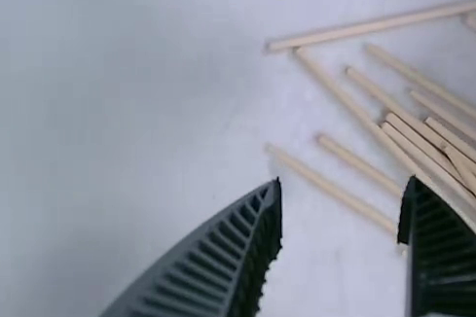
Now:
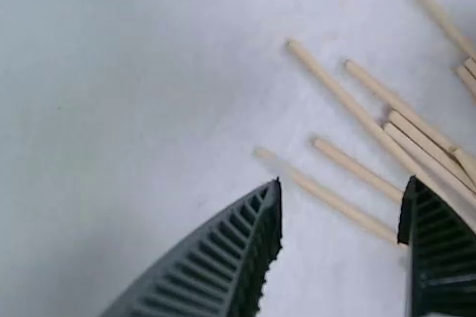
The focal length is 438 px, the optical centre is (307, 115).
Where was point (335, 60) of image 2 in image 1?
[337, 67]
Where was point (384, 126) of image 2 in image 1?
[381, 126]
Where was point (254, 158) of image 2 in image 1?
[265, 155]
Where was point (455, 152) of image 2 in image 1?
[445, 148]
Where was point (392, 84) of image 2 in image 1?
[389, 87]
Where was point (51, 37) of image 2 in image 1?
[76, 44]
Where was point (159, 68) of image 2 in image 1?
[177, 73]
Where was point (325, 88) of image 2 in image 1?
[329, 91]
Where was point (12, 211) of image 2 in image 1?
[41, 204]
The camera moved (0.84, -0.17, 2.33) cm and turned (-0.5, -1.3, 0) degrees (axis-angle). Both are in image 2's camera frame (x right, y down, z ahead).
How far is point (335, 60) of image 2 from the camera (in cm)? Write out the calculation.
Match in image 1: (337, 67)
Lens distortion: small
With the camera's turn undone = (337, 67) rotated by (0.5, 1.3, 0) degrees = (347, 63)
Parallax in x = 347 - 335 = 12 px
Pixels from centre = 347 - 307 = 40 px
Depth = (focal length · move right - pixels from centre · move ahead) / parallax = (438 · 0.84 - 40 · 2.33) / 12 = (367.92 - 93.2) / 12 = 274.72 / 12 = 22.9 cm
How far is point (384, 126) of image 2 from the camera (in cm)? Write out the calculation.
Match in image 1: (381, 126)
Lens distortion: small
With the camera's turn undone = (381, 126) rotated by (0.5, 1.3, 0) degrees = (391, 122)
Parallax in x = 391 - 384 = 7 px, too small to triangulate
Depth by eye ≈ 21.1 cm
